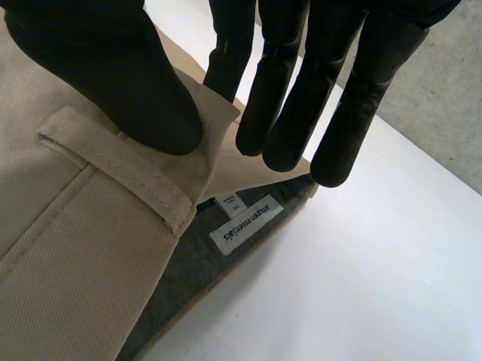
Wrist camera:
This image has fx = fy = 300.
camera range to the white label at pixel (243, 226) ... 20 centimetres
